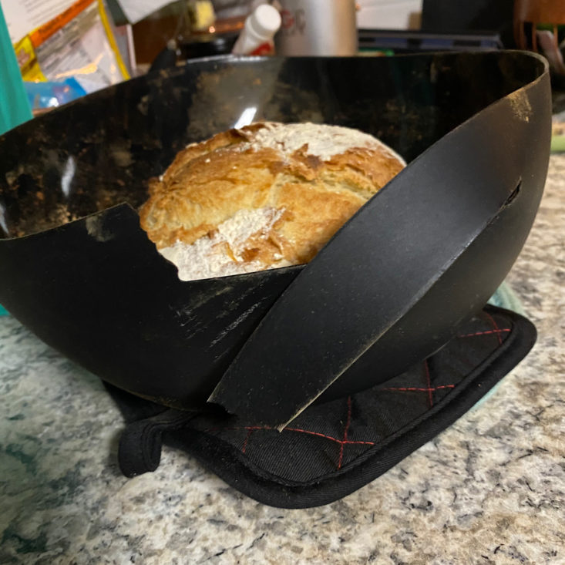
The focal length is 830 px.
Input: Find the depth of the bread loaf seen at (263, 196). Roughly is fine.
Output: 534 mm
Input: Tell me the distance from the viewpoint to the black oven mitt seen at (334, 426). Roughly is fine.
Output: 498 mm
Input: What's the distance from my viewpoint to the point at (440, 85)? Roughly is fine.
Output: 617 mm
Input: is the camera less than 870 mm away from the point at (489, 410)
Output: Yes
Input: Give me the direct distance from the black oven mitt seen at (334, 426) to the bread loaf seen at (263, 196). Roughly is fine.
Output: 152 mm
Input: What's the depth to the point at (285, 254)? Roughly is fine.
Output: 503 mm
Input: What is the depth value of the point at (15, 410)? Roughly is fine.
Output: 542 mm
